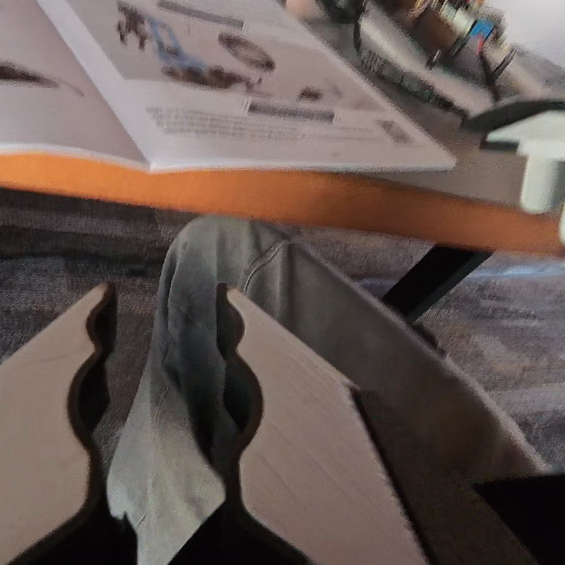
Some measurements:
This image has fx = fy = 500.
> Compute the depth of the grey table at [287, 194] in camera coordinates. A rough figure will do.
About 232 millimeters from the camera.
> Looking from the camera, how much further away is the spot at [554, 358] than the spot at [337, 140]? A rough figure will do.
Estimated 1676 millimeters.
> Estimate depth: the spot at [142, 187]. A rough figure will do.
Estimated at 193 millimeters.
> Is the spot at [439, 24] at a shallower depth than the spot at [383, 243]? Write 1 for yes and 0 for no.
1
